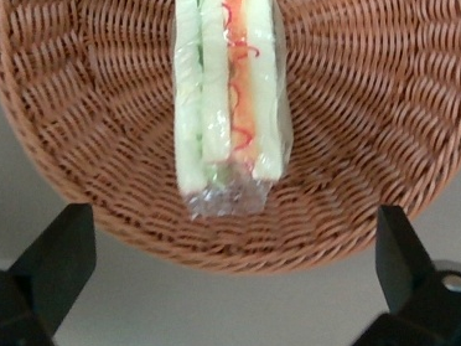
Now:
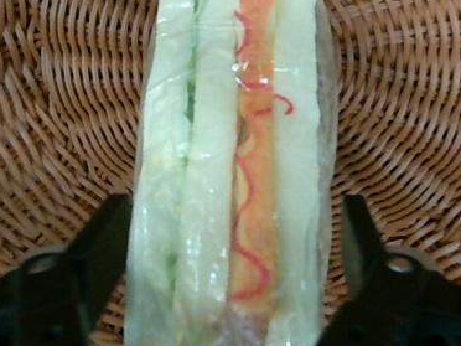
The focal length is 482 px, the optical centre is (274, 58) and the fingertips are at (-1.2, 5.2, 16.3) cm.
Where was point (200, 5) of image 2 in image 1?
[200, 1]
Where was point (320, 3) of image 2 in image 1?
out of view
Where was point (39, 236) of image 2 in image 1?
[97, 175]
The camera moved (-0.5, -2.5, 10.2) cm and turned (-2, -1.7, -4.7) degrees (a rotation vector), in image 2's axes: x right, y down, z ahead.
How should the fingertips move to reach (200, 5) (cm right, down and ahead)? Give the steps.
Same point in image 1: (200, 1)
Lens distortion: small
Corrected for the turn = (200, 1) rotated by (2, 1.7, 4.7) degrees = (220, -21)
Shift in y = -21 - 5 = -26 px
Pixels from centre = -21 - 58 = -79 px
Depth = (focal length * move down - pixels from centre * move ahead) / shift = (482 * (-2.5) - (-79) * 10.2) / (-26) = (-1205 - (-805.8)) / (-26) = -399.2 / (-26) = 15.4 cm
Right of the camera = (x - centre x) * depth / focal length = (200 - 274) * 15.4 / 482 = -2.4 cm
Down from the camera = (y - centre y) * depth / focal length = (5 - 58) * 15.4 / 482 = -1.7 cm
Offset = (right, down, depth) - fingertips = (-2.4, -1.7, 15.4) - (-1.2, 5.2, 16.3) = (-1.2, -6.9, -0.9) cm
Is that point where the fingertips would close? no
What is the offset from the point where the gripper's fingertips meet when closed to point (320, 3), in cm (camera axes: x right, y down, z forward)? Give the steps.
Same point in image 1: out of view, so can't triangulate
Depth by eye ≈ 15.2 cm
Right of the camera = (x - centre x) * depth / focal length = (320 - 274) * 15.2 / 482 = 1.5 cm
Down from the camera = (y - centre y) * depth / focal length = (3 - 58) * 15.2 / 482 = -1.7 cm
Offset = (right, down, depth) - fingertips = (1.5, -1.7, 15.2) - (-1.2, 5.2, 16.3) = (2.7, -6.9, -1.1) cm
Is that point where the fingertips would close? no
